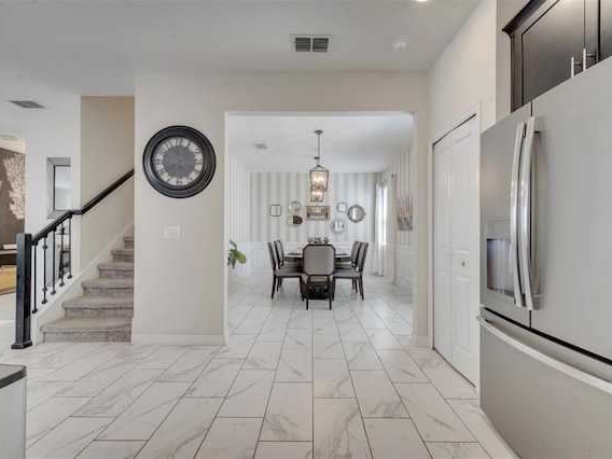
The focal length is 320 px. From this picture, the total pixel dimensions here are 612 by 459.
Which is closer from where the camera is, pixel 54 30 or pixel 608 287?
pixel 608 287

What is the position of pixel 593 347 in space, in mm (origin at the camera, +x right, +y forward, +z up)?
(1033, 1116, -424)

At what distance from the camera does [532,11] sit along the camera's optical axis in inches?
66.8

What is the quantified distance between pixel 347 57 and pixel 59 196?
4884mm

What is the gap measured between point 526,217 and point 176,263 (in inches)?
121

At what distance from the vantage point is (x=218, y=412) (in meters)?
2.06

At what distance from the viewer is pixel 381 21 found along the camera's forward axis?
96.1 inches

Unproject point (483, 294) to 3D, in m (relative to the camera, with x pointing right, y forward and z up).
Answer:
(1.05, 1.85, -0.38)

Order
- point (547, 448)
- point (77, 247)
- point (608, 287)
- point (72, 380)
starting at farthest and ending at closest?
point (77, 247) > point (72, 380) > point (547, 448) > point (608, 287)

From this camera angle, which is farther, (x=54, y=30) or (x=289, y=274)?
(x=289, y=274)

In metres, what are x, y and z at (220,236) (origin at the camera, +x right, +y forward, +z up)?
(-0.89, 3.34, -0.07)

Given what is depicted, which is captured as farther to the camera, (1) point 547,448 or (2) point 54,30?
(2) point 54,30

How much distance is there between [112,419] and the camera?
201 cm

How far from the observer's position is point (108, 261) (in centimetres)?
437

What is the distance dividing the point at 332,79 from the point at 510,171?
226cm

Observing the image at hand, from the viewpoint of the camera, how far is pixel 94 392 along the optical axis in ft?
7.69

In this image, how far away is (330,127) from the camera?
5.02m

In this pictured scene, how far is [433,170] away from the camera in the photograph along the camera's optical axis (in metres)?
3.16

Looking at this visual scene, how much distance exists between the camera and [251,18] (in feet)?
8.05

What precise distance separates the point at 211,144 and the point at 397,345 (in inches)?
111

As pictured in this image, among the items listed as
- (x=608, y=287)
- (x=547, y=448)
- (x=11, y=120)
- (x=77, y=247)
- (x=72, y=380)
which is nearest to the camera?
(x=608, y=287)

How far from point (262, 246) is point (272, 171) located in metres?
2.05

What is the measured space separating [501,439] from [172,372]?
2386 millimetres
